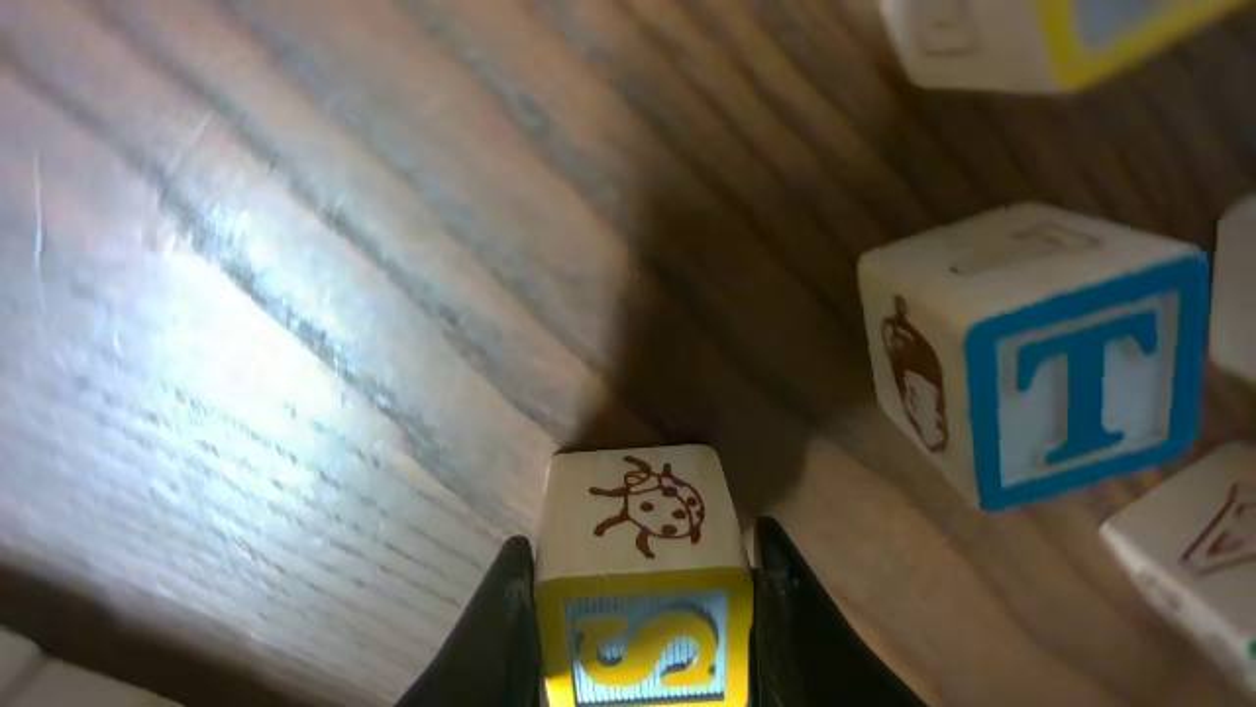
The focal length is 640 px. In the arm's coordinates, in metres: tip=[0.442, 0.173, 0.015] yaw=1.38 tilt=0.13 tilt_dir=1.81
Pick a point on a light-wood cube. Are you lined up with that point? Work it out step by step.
Light-wood cube: pixel (642, 570)
Going straight down, the gripper lands at: (620, 584)
Offset right in the image ~ 0.001 m
Offset up in the image ~ 0.010 m
Image right, in the arm's axes = (cos(yaw), sin(yaw)) = (cos(1.38), sin(1.38)) = (0.190, 0.982)
Image up, in the arm's axes = (-sin(yaw), cos(yaw)) = (-0.982, 0.190)
Move = offset right * image right + offset up * image up = 0.001 * (0.190, 0.982) + 0.010 * (-0.982, 0.190) = (-0.010, 0.003) m
New position = tip + move = (0.442, 0.173) + (-0.010, 0.003) = (0.432, 0.176) m
Distance to move = sqrt((-0.010)**2 + 0.003**2) = 0.010 m
Lined up (within 0.02 m)? 0.010 < 0.02, so yes
